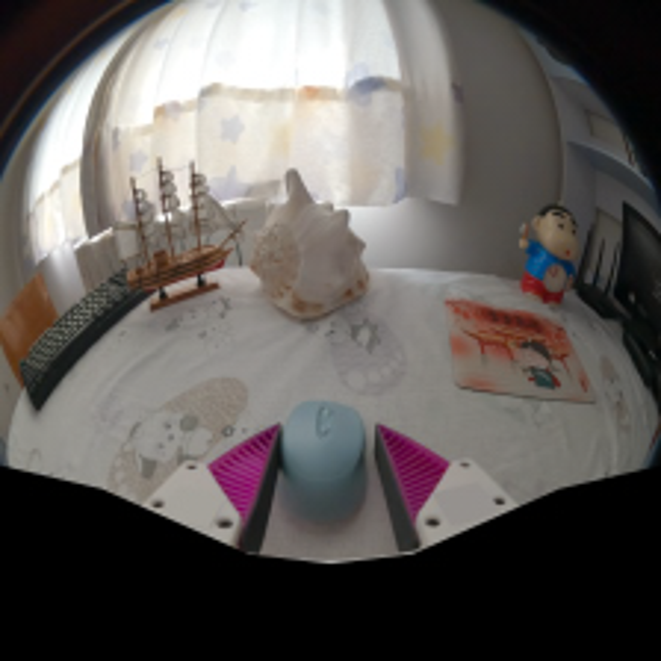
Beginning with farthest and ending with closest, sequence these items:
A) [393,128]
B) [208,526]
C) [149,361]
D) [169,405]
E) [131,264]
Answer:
1. [393,128]
2. [131,264]
3. [149,361]
4. [169,405]
5. [208,526]

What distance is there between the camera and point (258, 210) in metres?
0.560

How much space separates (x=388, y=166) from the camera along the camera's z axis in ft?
1.465

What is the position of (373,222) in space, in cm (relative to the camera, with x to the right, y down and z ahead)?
(11.2, -28.3, 63.8)

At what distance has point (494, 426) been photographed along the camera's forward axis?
7.83 inches

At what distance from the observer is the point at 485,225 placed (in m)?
0.608

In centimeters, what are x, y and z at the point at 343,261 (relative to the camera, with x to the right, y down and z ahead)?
(1.7, -8.8, 32.7)

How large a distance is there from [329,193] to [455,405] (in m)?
0.508

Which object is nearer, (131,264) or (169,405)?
(169,405)

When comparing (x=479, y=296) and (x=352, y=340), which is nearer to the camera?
(x=352, y=340)

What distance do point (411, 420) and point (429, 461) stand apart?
0.114 m

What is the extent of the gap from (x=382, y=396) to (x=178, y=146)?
742 millimetres

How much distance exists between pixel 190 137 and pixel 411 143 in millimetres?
577

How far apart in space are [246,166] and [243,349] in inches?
20.43

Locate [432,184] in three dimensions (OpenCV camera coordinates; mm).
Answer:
(255, -365, 538)

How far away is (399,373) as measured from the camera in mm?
261

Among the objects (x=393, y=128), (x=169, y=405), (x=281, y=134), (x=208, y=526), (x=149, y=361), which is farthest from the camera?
(x=281, y=134)

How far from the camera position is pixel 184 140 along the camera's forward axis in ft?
1.470

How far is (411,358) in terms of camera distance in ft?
0.918

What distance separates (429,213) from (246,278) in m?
0.501

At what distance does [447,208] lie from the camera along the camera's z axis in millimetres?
594

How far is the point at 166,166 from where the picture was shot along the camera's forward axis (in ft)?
1.538

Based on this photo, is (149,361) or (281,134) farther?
(281,134)
